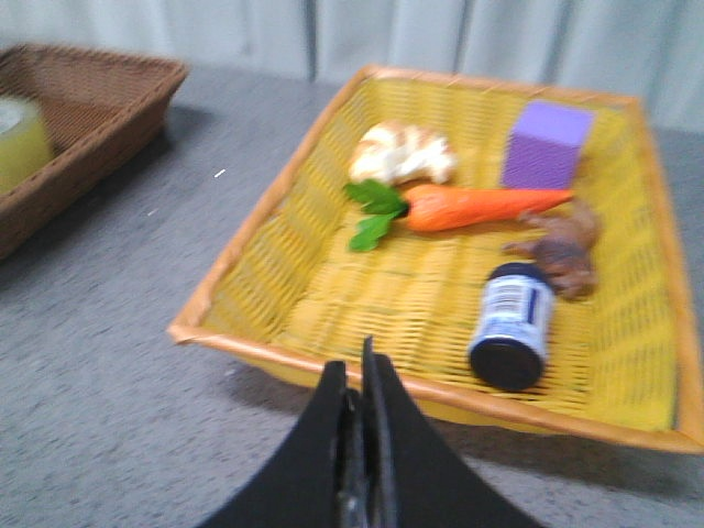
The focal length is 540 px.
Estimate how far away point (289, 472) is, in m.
0.07
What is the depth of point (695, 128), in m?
0.64
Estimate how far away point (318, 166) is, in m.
0.48
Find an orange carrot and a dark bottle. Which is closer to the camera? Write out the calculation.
Orange carrot: at (484, 208), depth ≈ 45.5 cm
Dark bottle: at (512, 326), depth ≈ 32.9 cm
Depths: 32.9 < 45.5
Closer to the camera: dark bottle
